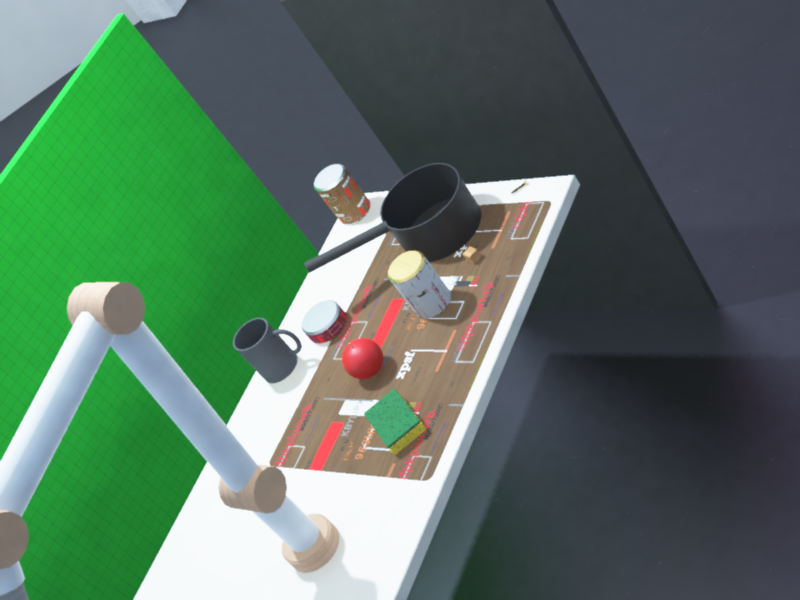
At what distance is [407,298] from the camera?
2294 millimetres

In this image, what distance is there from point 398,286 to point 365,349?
0.411 ft

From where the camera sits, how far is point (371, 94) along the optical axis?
269.8 centimetres

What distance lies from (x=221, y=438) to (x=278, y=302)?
0.99 m

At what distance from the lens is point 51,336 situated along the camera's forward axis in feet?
7.85

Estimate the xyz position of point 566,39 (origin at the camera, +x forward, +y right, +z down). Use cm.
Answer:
(235.3, 30.4, -47.5)

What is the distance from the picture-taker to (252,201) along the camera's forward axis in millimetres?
2813

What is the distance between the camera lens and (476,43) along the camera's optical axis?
2.45 m

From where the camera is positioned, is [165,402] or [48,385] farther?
[165,402]

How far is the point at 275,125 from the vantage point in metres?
4.36

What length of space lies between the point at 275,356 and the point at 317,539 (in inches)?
17.60

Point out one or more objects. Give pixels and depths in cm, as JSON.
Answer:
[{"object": "mug", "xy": [267, 349], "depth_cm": 238.0}]

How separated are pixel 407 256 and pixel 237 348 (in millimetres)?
368

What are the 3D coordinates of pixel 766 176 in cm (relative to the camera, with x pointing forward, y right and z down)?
(301.9, 85.8, -28.9)

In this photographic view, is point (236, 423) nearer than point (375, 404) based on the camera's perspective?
No

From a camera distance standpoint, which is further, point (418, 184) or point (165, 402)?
point (418, 184)

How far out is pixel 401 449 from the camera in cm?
214.1

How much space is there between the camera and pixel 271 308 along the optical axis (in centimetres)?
285.4
